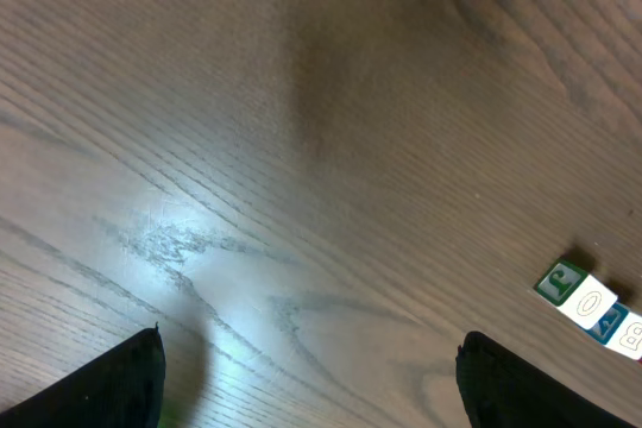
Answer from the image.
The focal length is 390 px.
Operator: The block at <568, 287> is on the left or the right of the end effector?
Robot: Right.
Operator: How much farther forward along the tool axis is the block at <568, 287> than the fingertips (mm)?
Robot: 138 mm.
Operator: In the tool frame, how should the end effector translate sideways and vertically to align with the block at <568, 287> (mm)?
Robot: 172 mm right / 83 mm down.
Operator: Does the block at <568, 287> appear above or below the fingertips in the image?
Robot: Above.
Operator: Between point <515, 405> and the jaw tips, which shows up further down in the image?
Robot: Point <515, 405>.
